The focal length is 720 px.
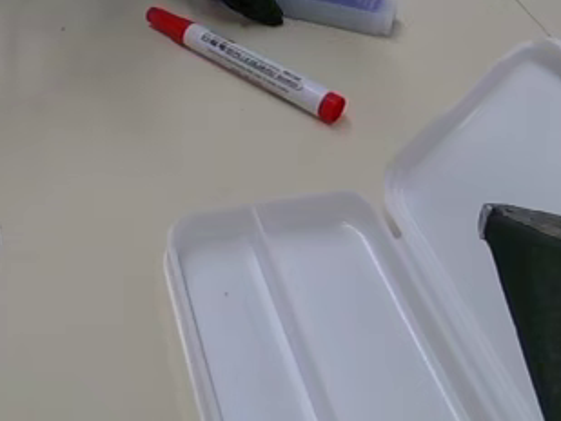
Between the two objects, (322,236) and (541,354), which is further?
(322,236)

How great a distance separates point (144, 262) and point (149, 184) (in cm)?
4.6

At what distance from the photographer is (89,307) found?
0.907 feet

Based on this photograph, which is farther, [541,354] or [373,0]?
[373,0]

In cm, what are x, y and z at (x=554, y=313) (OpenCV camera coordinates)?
(3.2, 1.2, 9.1)

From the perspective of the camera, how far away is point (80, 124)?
1.149 feet

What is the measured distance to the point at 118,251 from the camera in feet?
0.98

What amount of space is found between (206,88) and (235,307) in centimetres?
14.5

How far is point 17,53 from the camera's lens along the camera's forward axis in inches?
15.22

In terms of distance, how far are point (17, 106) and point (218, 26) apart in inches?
5.19

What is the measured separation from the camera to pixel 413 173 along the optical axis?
297mm

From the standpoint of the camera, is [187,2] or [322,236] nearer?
[322,236]

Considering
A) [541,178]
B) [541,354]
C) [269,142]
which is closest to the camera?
[541,354]

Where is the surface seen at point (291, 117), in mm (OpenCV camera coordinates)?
(5, -48, 369)

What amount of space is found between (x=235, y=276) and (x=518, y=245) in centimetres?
19.8

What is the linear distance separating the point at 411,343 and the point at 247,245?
0.07 m

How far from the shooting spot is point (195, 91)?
0.38 meters

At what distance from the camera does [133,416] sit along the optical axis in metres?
0.25

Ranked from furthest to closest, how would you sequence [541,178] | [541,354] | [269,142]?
[269,142] > [541,178] > [541,354]

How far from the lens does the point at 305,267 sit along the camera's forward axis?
0.29 m

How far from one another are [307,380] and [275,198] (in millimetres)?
91

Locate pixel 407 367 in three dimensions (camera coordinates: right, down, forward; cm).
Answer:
(4.3, 5.4, 26.3)

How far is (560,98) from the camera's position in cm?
26.0
